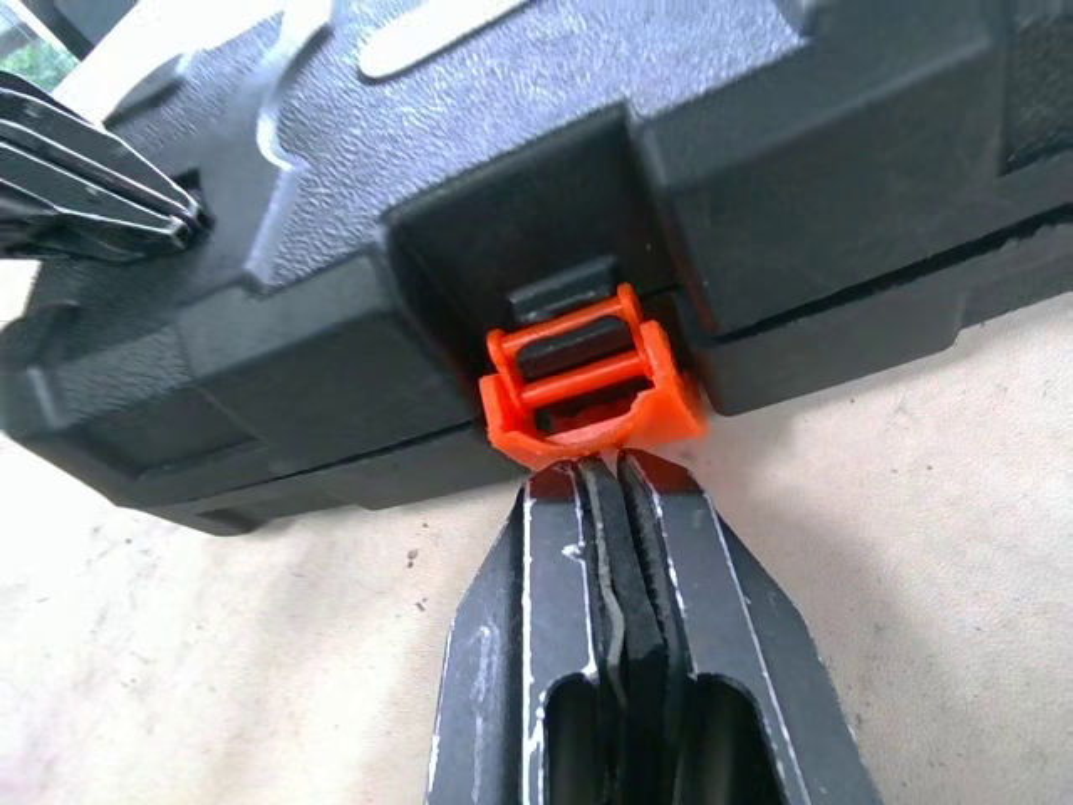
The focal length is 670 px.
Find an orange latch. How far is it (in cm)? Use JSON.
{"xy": [661, 410], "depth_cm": 9.6}
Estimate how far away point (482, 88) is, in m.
0.099
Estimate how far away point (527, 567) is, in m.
0.066
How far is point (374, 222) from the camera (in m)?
0.092
